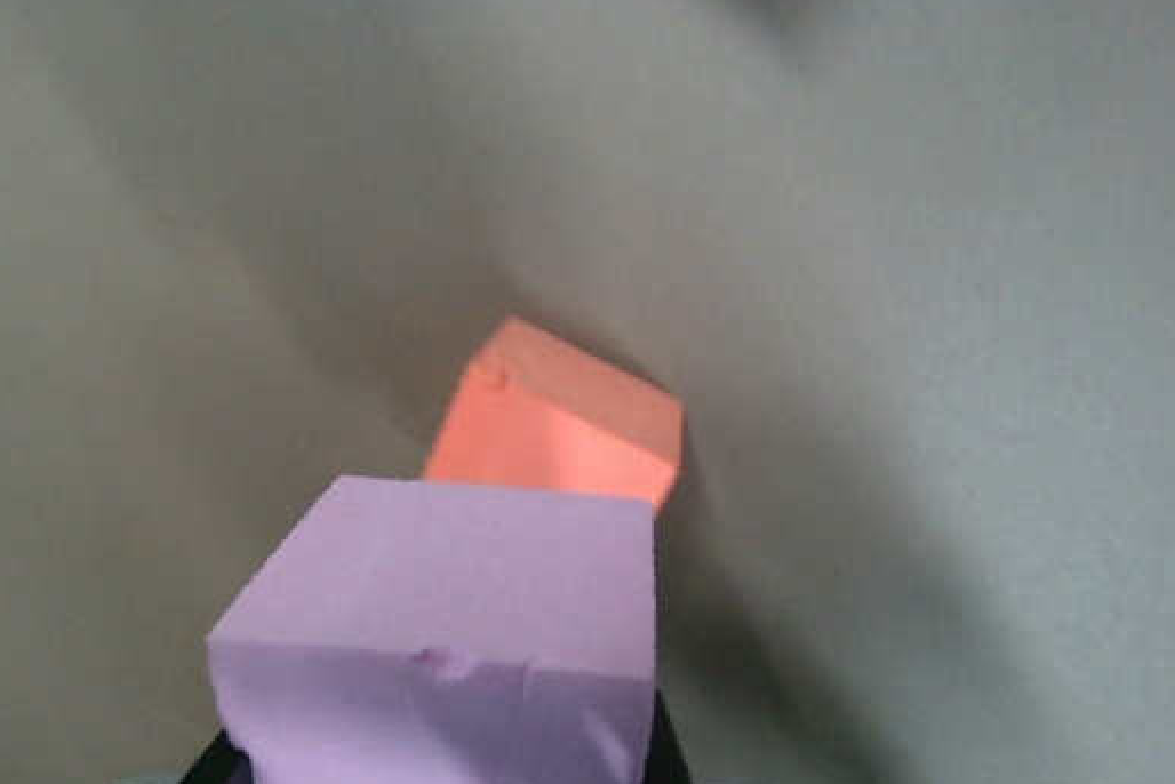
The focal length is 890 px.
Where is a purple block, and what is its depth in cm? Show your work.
Position in the image: (430, 664)
Edges: (222, 718), (650, 718)
Size in pixels = 650 - 222 = 428 px
Physical size ≈ 6.1 cm
Depth = focal length * physical size / size in pixels = 890 * 6.1 / 428 = 12.7 cm
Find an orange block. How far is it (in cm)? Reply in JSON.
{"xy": [542, 417], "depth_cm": 23.8}
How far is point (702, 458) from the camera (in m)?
0.294
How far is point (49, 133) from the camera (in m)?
0.305
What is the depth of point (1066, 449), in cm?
26.9
